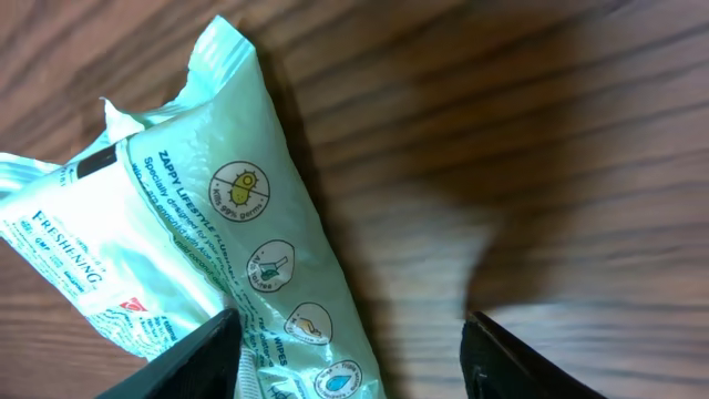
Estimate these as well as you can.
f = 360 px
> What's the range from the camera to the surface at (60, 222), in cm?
approximately 8.7 centimetres
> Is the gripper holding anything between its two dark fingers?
No, the fingers are open with nothing gripped between them, though the left one overlaps the packet in view.
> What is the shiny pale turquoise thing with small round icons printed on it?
A plastic packet of wipes
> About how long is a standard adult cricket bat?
Just under one metre
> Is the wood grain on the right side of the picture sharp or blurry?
Blurry
